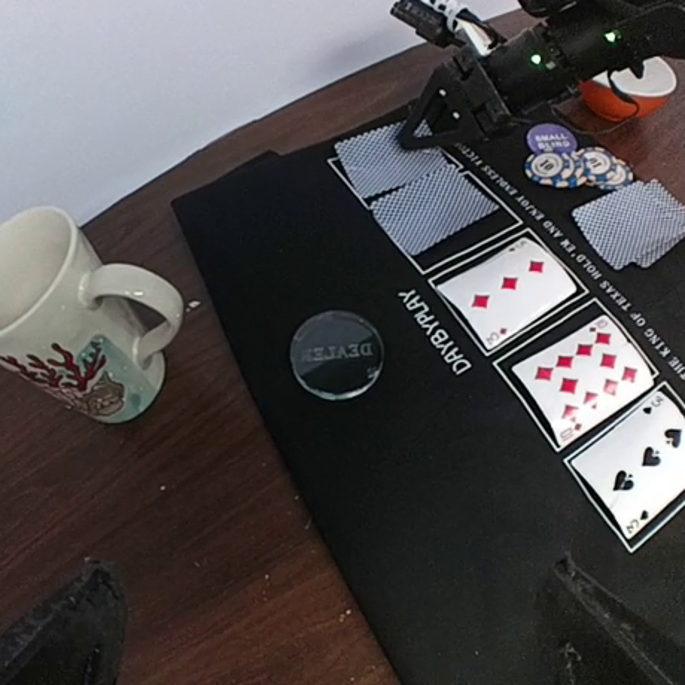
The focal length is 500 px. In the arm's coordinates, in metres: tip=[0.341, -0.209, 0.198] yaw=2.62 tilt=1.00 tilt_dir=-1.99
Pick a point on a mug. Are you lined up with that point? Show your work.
Mug: pixel (45, 308)
Going straight down, the gripper lands at: (386, 613)
Error right in the image ≈ -0.152 m
Error up in the image ≈ 0.125 m
Image right, in the arm's axes = (cos(yaw), sin(yaw)) = (cos(2.62), sin(2.62)) = (-0.867, 0.498)
Image up, in the arm's axes = (-sin(yaw), cos(yaw)) = (-0.498, -0.867)
Move = error right × image right + error up × image up = -0.152 × (-0.867, 0.498) + 0.125 × (-0.498, -0.867) = (0.070, -0.184) m
Target = tip + move = (0.341, -0.209) + (0.070, -0.184) = (0.411, -0.393) m
Length of the move = √(0.070² + (-0.184)²) = 0.197 m
Lined up (within 0.02 m)? 0.197 ≥ 0.02, so no
